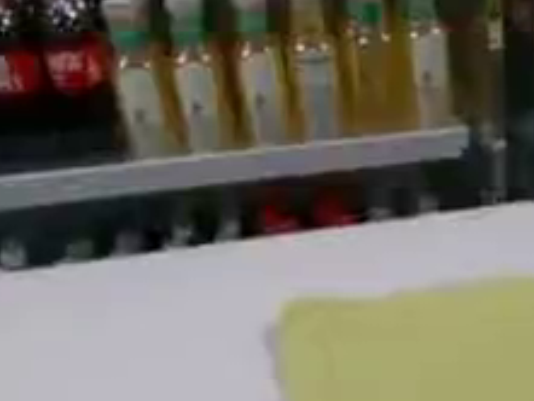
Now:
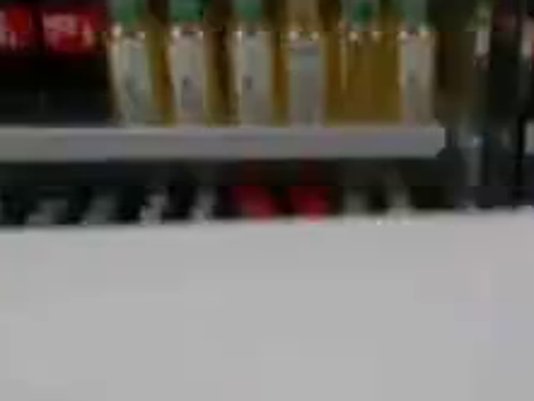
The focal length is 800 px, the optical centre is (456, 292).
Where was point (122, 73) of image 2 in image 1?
[131, 106]
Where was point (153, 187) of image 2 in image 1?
[176, 218]
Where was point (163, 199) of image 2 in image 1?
[187, 228]
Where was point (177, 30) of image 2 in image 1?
[182, 55]
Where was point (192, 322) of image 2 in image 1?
[200, 354]
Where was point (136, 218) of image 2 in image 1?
[157, 249]
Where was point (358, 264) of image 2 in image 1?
[379, 273]
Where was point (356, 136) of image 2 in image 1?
[375, 144]
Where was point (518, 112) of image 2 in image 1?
out of view
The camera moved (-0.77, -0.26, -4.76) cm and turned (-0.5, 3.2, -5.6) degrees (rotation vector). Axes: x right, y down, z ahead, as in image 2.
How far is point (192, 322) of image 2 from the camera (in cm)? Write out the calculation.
Same point in image 1: (200, 354)
Lens distortion: small
Corrected for the turn = (200, 354) rotated by (0.5, -3.2, 5.6) degrees = (145, 320)
Shift in x = 145 - 192 = -47 px
Pixels from centre = 145 - 456 = -311 px
Depth = (focal length * move right - pixels from centre * move ahead) / shift = (800 * (-0.77) - (-311) * (-4.76)) / (-47) = (-616 - 1480.36) / (-47) = -2096.36 / (-47) = 44.6 cm
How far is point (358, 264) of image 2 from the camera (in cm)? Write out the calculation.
Same point in image 1: (379, 273)
Lens distortion: small
Corrected for the turn = (379, 273) rotated by (0.5, -3.2, 5.6) degrees = (336, 256)
Shift in x = 336 - 358 = -22 px
Pixels from centre = 336 - 456 = -120 px
Depth = (focal length * move right - pixels from centre * move ahead) / shift = (800 * (-0.77) - (-120) * (-4.76)) / (-22) = (-616 - 571.2) / (-22) = -1187.2 / (-22) = 54.0 cm
